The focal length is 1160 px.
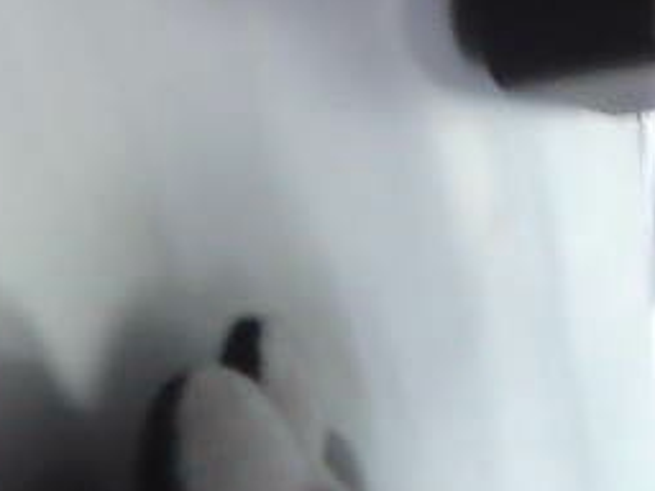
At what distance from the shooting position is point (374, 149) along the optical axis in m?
0.190

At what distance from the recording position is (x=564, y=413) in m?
0.254

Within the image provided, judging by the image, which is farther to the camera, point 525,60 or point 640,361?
point 640,361

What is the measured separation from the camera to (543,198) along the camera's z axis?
0.243 m

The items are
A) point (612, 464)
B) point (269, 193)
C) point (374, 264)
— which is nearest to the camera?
point (269, 193)

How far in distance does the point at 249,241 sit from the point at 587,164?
0.119m

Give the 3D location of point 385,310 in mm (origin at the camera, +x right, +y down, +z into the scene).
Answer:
(10, 11, 194)

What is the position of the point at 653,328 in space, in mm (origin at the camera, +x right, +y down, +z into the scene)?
(84, 21, 298)

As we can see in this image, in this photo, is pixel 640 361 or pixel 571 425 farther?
pixel 640 361

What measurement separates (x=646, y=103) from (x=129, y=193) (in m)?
0.128

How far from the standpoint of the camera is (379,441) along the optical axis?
7.59 inches

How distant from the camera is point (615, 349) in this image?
0.277 m

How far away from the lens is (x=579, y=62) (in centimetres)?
19.7

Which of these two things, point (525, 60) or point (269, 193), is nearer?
point (269, 193)

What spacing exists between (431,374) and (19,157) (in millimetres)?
97

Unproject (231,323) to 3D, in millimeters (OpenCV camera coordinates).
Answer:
(-13, 11, 161)

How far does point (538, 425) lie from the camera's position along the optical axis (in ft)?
0.796

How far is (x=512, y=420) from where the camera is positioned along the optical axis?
0.766 feet

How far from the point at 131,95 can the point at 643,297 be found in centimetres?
18.0

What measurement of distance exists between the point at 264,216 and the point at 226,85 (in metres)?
0.019

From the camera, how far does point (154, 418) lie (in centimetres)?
14.6

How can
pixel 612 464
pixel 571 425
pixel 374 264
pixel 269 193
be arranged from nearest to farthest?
pixel 269 193
pixel 374 264
pixel 571 425
pixel 612 464

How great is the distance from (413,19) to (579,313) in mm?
90
